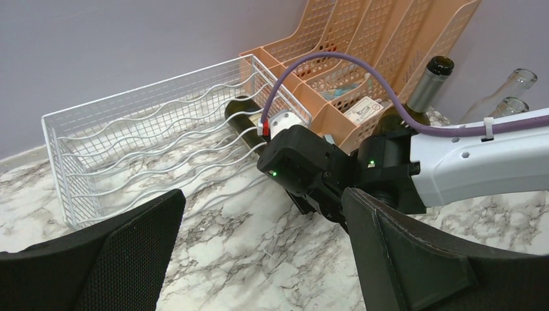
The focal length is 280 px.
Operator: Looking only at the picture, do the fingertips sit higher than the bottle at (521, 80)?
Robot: no
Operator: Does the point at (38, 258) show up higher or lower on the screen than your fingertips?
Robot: lower
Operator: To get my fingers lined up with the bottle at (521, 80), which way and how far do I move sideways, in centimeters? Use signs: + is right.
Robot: 34.8
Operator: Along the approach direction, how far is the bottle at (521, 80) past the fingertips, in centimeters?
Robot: 24.6
